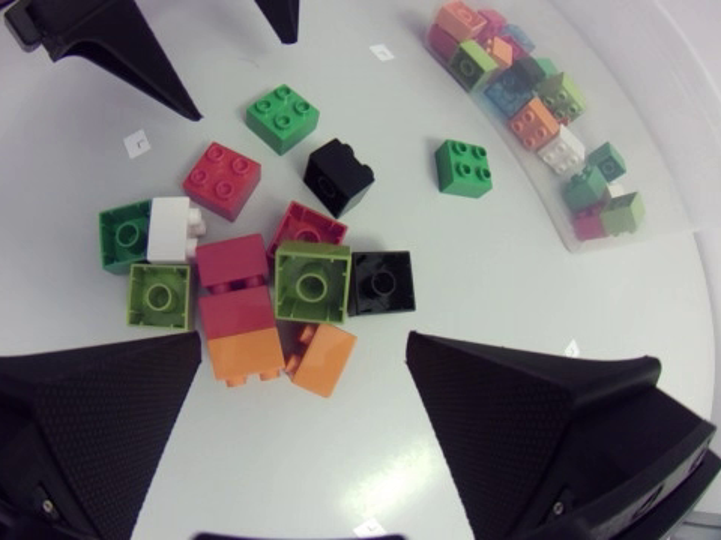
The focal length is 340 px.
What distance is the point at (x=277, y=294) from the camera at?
Roughly 0.143 metres.
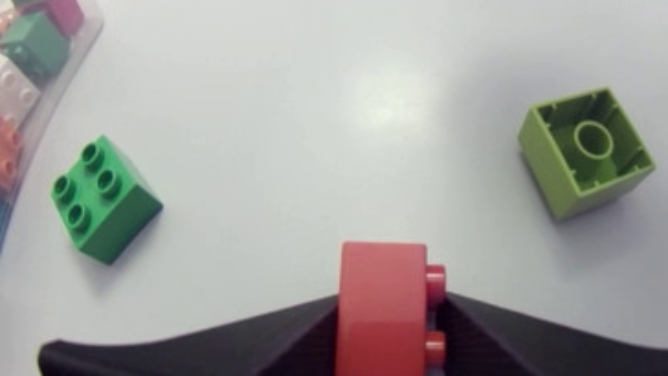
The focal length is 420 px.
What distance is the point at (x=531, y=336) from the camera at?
Roughly 0.056 metres.
